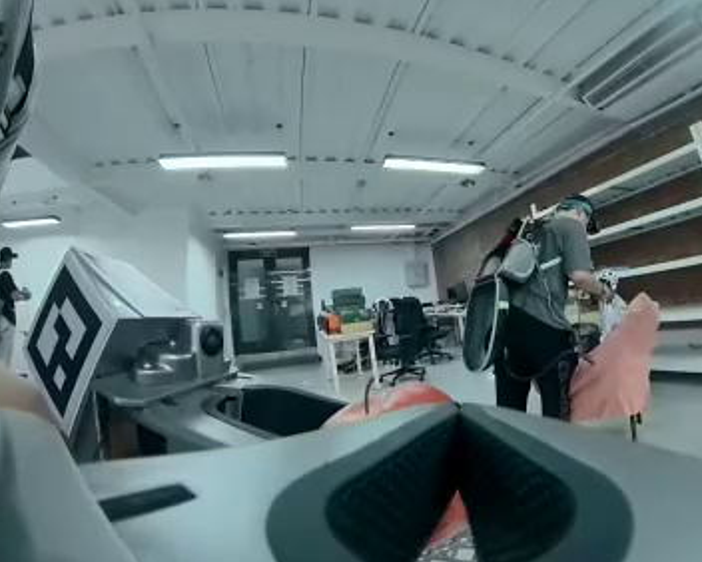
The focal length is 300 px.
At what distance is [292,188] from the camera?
4119 millimetres

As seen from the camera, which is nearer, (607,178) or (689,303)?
(689,303)

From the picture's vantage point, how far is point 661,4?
757 mm

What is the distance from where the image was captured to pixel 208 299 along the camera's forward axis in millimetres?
5019

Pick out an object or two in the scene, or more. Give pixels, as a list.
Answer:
- apple [391, 405]

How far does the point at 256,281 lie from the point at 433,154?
12.375 ft

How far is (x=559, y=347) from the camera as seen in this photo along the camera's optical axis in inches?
39.16

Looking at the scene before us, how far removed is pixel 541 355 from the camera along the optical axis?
3.391 ft

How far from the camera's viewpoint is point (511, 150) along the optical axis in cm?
297.4

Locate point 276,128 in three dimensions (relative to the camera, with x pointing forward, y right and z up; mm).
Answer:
(2723, -758, 1376)

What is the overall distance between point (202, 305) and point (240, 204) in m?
1.615

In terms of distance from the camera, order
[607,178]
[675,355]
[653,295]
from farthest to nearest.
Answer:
[607,178]
[653,295]
[675,355]

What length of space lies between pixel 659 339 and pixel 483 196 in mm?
3395

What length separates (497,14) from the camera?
1302 millimetres

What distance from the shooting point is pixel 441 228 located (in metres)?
5.333

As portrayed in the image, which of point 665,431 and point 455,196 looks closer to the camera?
point 665,431

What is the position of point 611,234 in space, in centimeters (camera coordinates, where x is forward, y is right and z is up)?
(188.7, 215.7, 37.5)

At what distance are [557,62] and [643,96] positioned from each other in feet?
2.709
